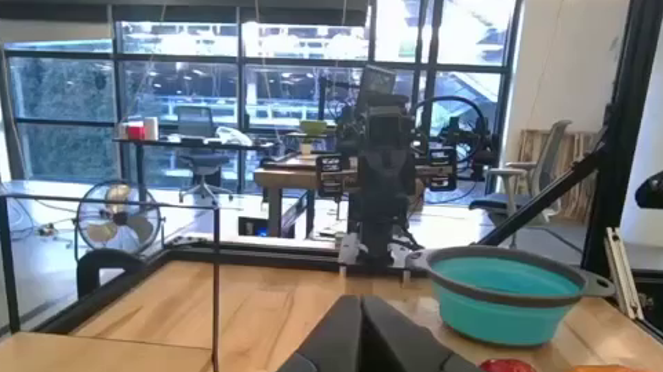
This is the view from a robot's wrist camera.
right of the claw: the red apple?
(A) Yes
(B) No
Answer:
(A)
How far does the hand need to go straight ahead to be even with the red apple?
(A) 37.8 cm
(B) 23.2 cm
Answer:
(B)
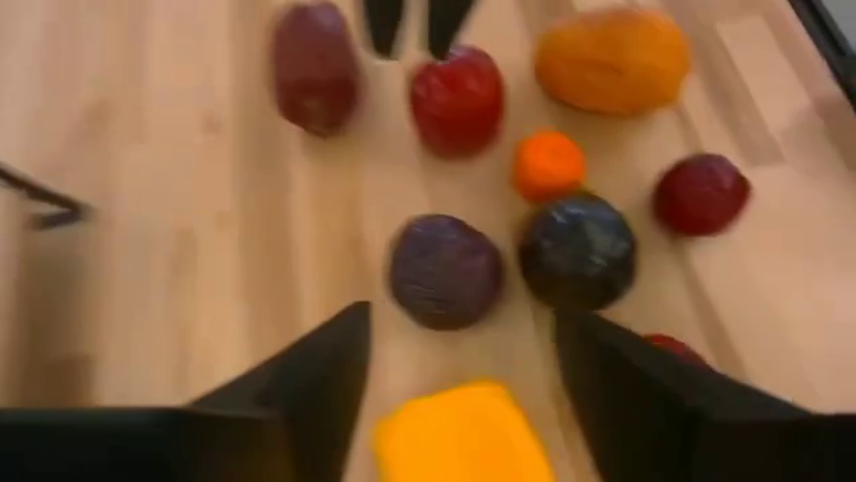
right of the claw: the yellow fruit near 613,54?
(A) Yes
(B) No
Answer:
(A)
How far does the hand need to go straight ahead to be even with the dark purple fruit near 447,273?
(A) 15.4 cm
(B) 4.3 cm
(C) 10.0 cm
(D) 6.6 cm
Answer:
(C)
